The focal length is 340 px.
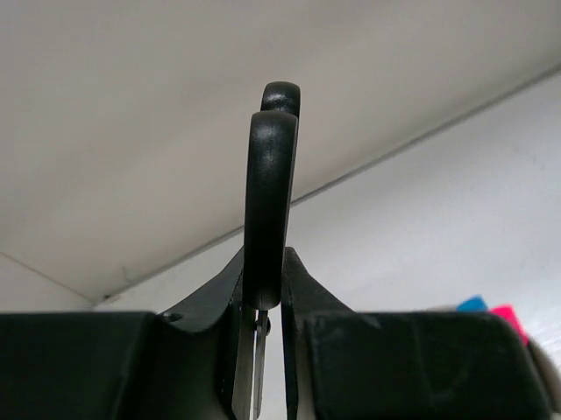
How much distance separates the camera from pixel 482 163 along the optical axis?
52.9cm

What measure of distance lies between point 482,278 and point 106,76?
0.556 metres

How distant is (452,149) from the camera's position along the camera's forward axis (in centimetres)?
57.6

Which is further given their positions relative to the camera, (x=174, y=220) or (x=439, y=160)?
(x=174, y=220)

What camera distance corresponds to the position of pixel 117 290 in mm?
720

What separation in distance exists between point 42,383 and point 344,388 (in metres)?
0.027

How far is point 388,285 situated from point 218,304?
0.417m

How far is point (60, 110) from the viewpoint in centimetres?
48.2

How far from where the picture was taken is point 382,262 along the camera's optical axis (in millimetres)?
489

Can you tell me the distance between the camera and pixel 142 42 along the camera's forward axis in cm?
44.9

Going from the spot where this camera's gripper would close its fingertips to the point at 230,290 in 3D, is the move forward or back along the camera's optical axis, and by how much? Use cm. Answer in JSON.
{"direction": "back", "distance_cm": 5.6}

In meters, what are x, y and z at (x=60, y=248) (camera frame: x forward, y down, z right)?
(0.636, 0.064, -0.415)

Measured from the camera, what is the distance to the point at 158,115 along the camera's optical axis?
51.5 centimetres

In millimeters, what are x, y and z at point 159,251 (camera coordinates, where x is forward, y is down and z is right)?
(686, 73, -248)

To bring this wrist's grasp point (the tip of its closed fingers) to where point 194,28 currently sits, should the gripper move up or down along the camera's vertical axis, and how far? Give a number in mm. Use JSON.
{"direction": "up", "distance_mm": 264}

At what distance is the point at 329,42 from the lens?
49.9cm

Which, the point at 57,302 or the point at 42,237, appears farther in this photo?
the point at 57,302

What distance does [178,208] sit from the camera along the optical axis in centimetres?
63.0

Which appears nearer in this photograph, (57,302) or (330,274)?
(330,274)

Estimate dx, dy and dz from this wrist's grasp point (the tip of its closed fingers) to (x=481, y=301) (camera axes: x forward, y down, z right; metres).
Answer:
(0.144, 0.058, 0.177)

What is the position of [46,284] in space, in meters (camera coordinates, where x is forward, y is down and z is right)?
(0.671, 0.138, -0.468)

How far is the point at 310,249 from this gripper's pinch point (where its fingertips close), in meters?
0.418

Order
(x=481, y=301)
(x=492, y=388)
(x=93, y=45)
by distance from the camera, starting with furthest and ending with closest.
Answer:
(x=93, y=45) → (x=481, y=301) → (x=492, y=388)

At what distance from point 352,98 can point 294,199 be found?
0.694ft

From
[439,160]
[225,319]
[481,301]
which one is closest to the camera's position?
[225,319]

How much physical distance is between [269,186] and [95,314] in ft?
0.187

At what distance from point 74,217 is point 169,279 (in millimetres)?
202
